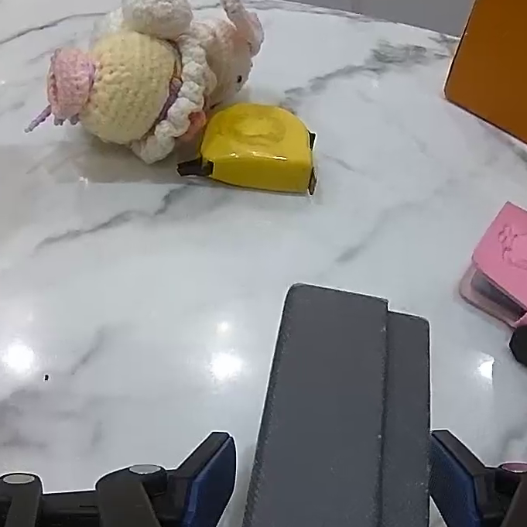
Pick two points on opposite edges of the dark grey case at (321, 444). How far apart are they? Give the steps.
Physical size ≈ 3.2 cm
Edge pixels: (258, 443), (430, 447)
Size in pixels = √((430 - 258)² + (447 - 443)²) = 172 px
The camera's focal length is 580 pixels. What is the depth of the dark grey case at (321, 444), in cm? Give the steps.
Depth = focal length · physical size / size in pixels = 580 · 3.2 / 172 = 10.8 cm
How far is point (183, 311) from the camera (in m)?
0.214
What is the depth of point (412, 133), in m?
0.338
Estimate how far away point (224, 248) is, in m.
0.241
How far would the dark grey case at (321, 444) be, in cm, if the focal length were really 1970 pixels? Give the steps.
Depth = focal length · physical size / size in pixels = 1970 · 3.2 / 172 = 36.7 cm
